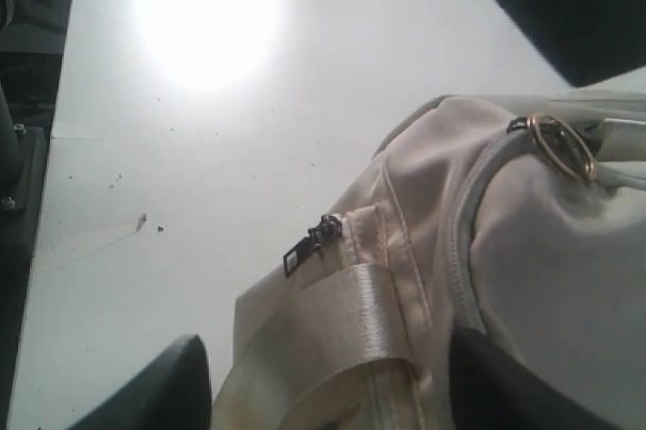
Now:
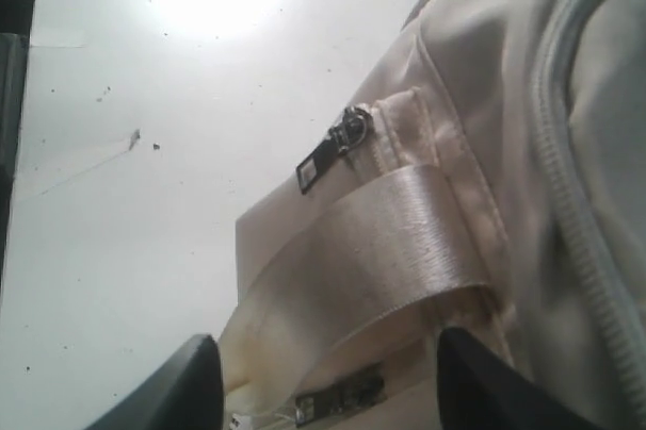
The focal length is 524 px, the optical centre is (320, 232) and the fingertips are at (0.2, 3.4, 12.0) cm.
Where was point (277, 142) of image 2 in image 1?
[266, 226]
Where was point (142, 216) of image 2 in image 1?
[146, 291]
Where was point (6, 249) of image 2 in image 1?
[24, 321]
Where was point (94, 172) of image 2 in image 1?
[105, 251]
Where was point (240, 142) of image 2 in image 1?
[234, 225]
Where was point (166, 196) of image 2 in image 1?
[168, 273]
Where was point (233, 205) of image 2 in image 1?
[228, 282]
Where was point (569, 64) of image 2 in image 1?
[475, 209]
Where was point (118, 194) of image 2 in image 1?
[126, 270]
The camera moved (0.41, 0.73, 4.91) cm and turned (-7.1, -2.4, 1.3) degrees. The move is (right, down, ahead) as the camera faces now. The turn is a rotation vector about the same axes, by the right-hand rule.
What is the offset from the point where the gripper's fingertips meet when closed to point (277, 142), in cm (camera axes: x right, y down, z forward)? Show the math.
In image 1: (266, 226)
Lens distortion: small
With the camera's turn undone = (266, 226) rotated by (7.1, 2.4, -1.3) degrees = (287, 162)
Parallax in y = 162 - 142 = 20 px
Pixels from centre = 162 - 232 = -70 px
Depth = (focal length * move down - pixels from centre * move ahead) / parallax = (524 * 0.73 - (-70) * 4.91) / 20 = (382.52 - (-343.7)) / 20 = 726.22 / 20 = 36.3 cm
Right of the camera = (x - centre x) * depth / focal length = (277 - 320) * 36.3 / 524 = -3.0 cm
Down from the camera = (y - centre y) * depth / focal length = (142 - 232) * 36.3 / 524 = -6.2 cm
Offset = (right, down, depth) - fingertips = (-3.0, -6.2, 36.3) - (0.2, 3.4, 12.0) = (-3.2, -9.6, 24.3) cm
Between the fingers? no
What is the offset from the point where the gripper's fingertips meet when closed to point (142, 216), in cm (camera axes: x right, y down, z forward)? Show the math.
In image 1: (146, 291)
Lens distortion: small
With the camera's turn undone = (146, 291) rotated by (7.1, 2.4, -1.3) degrees = (172, 229)
Parallax in x = 172 - 142 = 30 px
Pixels from centre = 172 - 320 = -148 px
Depth = (focal length * move right - pixels from centre * move ahead) / parallax = (524 * 0.41 - (-148) * 4.91) / 30 = (214.84 - (-726.68)) / 30 = 941.52 / 30 = 31.4 cm
Right of the camera = (x - centre x) * depth / focal length = (142 - 320) * 31.4 / 524 = -10.7 cm
Down from the camera = (y - centre y) * depth / focal length = (216 - 232) * 31.4 / 524 = -1.0 cm
Offset = (right, down, depth) - fingertips = (-10.7, -1.0, 31.4) - (0.2, 3.4, 12.0) = (-10.9, -4.4, 19.4) cm
Between the fingers? no
